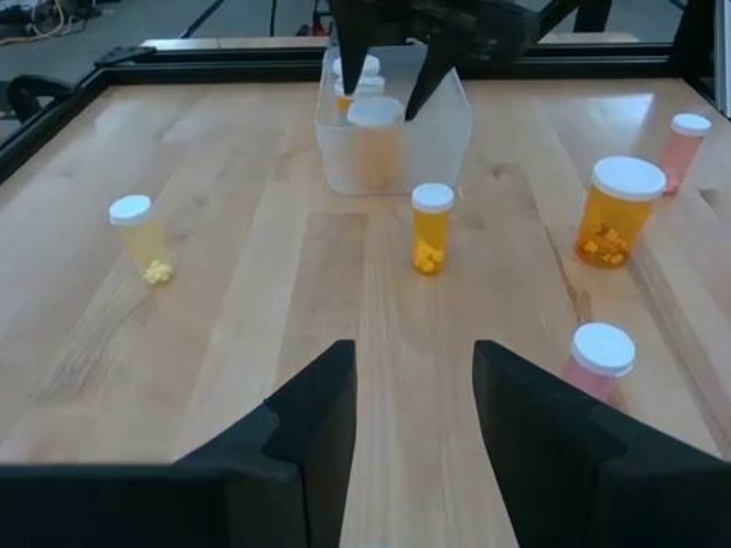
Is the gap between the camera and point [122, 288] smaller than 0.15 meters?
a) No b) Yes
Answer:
a)
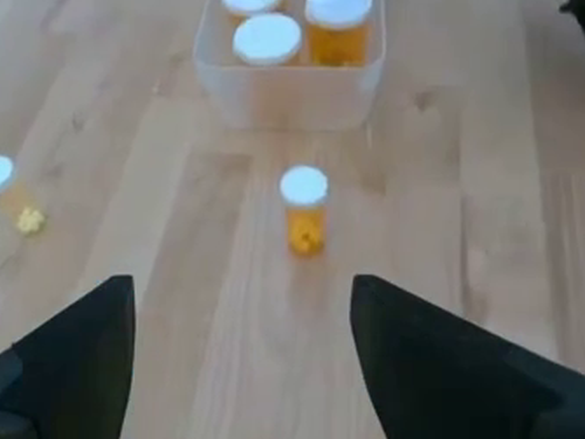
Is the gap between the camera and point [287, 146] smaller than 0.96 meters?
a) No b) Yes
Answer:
b)
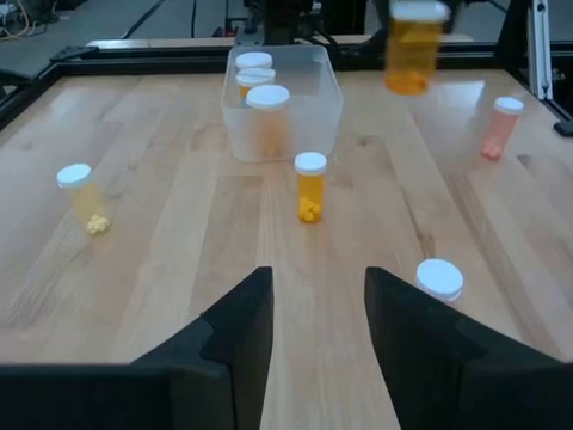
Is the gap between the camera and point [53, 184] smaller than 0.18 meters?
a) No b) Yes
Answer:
a)
